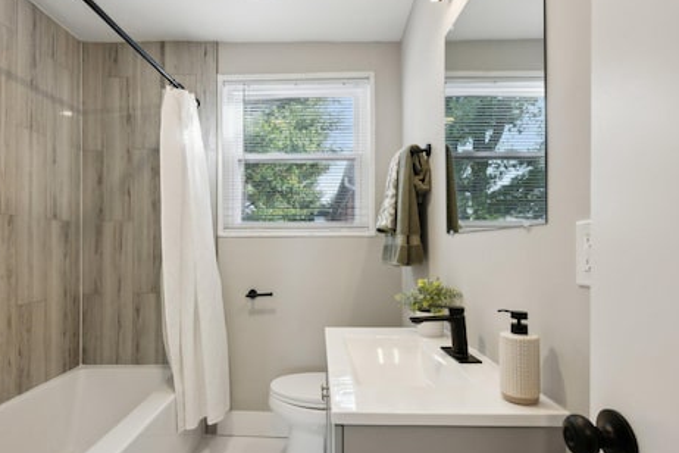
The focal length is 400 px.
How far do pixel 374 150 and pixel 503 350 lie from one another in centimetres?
180

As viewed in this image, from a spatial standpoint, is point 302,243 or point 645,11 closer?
point 645,11

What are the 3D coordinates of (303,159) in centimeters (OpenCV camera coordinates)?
(-24, -42, 253)

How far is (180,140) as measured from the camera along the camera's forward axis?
2.03 meters

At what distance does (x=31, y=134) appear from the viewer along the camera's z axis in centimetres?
194

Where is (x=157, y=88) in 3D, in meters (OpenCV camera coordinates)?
(-1.13, -0.84, 2.40)

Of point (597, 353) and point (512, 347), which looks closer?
point (597, 353)

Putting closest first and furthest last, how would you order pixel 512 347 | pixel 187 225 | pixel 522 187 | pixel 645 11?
pixel 645 11, pixel 512 347, pixel 522 187, pixel 187 225

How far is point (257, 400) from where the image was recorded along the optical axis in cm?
238

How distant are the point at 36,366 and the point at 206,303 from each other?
37.1 inches

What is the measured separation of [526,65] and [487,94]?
193mm

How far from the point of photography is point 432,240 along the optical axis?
6.05 ft

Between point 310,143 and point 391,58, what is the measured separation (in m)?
0.72

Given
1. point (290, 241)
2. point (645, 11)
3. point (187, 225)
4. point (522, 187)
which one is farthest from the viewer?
point (290, 241)

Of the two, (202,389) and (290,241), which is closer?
(202,389)

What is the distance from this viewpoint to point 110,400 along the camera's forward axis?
2.17 m

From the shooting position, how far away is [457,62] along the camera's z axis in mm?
1451

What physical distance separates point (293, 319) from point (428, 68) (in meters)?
1.57

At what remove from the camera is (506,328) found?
114cm

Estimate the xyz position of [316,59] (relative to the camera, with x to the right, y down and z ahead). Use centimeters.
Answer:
(-16, -104, 254)

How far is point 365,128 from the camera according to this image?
8.39 feet

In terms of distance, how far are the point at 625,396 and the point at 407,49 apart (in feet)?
7.20

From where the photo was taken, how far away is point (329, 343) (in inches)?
56.2
